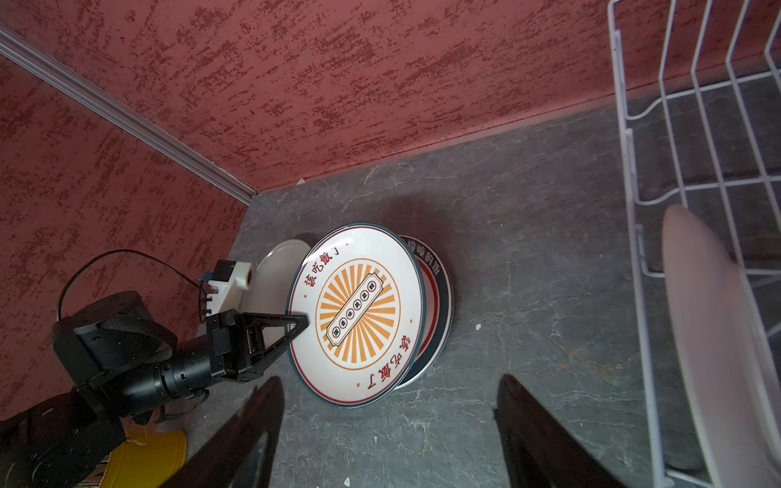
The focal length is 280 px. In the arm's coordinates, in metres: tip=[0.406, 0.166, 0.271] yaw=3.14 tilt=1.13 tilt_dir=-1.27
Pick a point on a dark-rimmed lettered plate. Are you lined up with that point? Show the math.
Dark-rimmed lettered plate: at (439, 274)
Spot straight below the gripper: (518, 413)
Gap right in the picture ≈ -0.053 m
Gap up in the picture ≈ 0.147 m
Picture right, in the arm's axes = (cos(yaw), sin(yaw)) = (cos(3.14), sin(3.14)) = (-1.000, 0.002)
Picture up, in the arm's axes = (-sin(yaw), cos(yaw)) = (-0.002, -1.000)
Move = gap right · picture right + gap up · picture up = -0.053 · (-1.000, 0.002) + 0.147 · (-0.002, -1.000) = (0.053, -0.147) m
New position = tip + move = (0.406, 0.166) + (0.053, -0.147) = (0.459, 0.019) m
Length of the move = √(0.053² + (-0.147)²) = 0.156 m
Lined up (within 0.02 m)? 0.156 ≥ 0.02, so no
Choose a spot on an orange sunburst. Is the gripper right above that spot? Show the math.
Orange sunburst: at (358, 312)
Spot straight below the gripper: (518, 413)
Gap right in the picture ≈ -0.143 m
Gap up in the picture ≈ 0.102 m
Picture right, in the arm's axes = (cos(yaw), sin(yaw)) = (cos(3.14), sin(3.14)) = (-1.000, 0.002)
Picture up, in the arm's axes = (-sin(yaw), cos(yaw)) = (-0.002, -1.000)
Move = gap right · picture right + gap up · picture up = -0.143 · (-1.000, 0.002) + 0.102 · (-0.002, -1.000) = (0.143, -0.102) m
New position = tip + move = (0.406, 0.166) + (0.143, -0.102) = (0.549, 0.064) m
Length of the move = √(0.143² + (-0.102)²) = 0.176 m
Lined up (within 0.02 m)? 0.176 ≥ 0.02, so no
